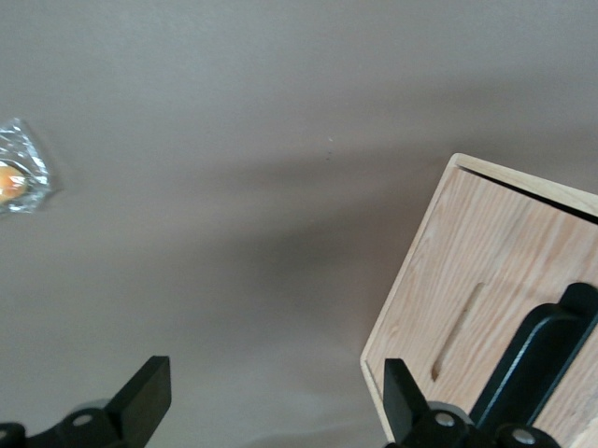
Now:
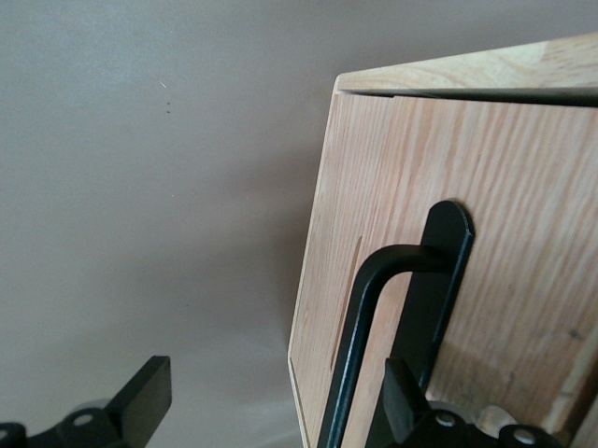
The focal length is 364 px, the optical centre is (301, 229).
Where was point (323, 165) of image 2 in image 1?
[431, 216]
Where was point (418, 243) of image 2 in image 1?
[555, 302]
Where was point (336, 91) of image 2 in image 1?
[454, 165]
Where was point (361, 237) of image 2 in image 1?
[482, 283]
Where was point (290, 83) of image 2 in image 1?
[419, 152]
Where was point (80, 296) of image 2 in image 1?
[220, 285]
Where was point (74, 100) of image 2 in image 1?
[264, 141]
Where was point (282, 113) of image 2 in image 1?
[408, 172]
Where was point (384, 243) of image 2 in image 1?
[515, 294]
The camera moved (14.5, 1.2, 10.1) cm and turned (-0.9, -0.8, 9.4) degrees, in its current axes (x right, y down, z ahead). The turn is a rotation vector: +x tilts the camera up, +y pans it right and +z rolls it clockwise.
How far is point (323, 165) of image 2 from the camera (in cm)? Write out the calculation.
In image 1: (431, 216)
Lens distortion: small
Without the rotation = (431, 216) rotated by (0.9, 0.8, -9.4) degrees = (433, 189)
Disparity in x = 433 - 323 = 110 px
Pixels from centre = 433 - 301 = 132 px
Depth = (focal length * move right - pixels from centre * move ahead) / disparity = (364 * 14.5 - 132 * 10.1) / 110 = (5278 - 1333.2) / 110 = 3944.8 / 110 = 35.9 cm
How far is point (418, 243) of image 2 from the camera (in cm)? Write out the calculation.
In image 1: (555, 302)
Lens distortion: small
Without the rotation = (555, 302) rotated by (0.9, 0.8, -9.4) degrees = (570, 254)
Disparity in x = 570 - 418 = 152 px
Pixels from centre = 570 - 301 = 269 px
Depth = (focal length * move right - pixels from centre * move ahead) / disparity = (364 * 14.5 - 269 * 10.1) / 152 = (5278 - 2716.9) / 152 = 2561.1 / 152 = 16.8 cm
